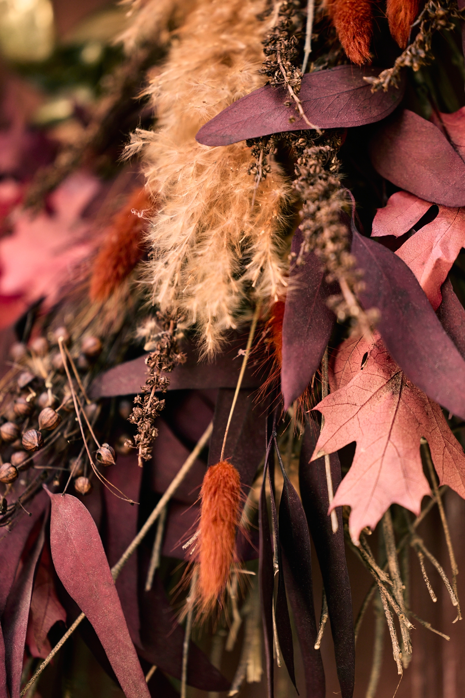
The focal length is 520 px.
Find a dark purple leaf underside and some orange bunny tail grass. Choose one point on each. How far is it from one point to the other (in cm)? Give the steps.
Dark purple leaf underside: pixel (282, 600), depth ≈ 15.5 cm
Orange bunny tail grass: pixel (217, 533), depth ≈ 15.4 cm
Offset across the image ≈ 2.8 cm
Depth offset = 15.5 - 15.4 = 0.1 cm
Total distance = √(offset across the image² + depth offset²) = √(2.8² + 0.1²) = 2.8 cm
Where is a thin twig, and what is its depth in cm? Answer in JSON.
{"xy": [241, 373], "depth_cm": 17.6}
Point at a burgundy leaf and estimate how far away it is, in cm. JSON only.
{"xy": [316, 101], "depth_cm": 15.9}
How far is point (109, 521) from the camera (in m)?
0.191
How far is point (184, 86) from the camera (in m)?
0.189
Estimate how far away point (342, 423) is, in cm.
15.0
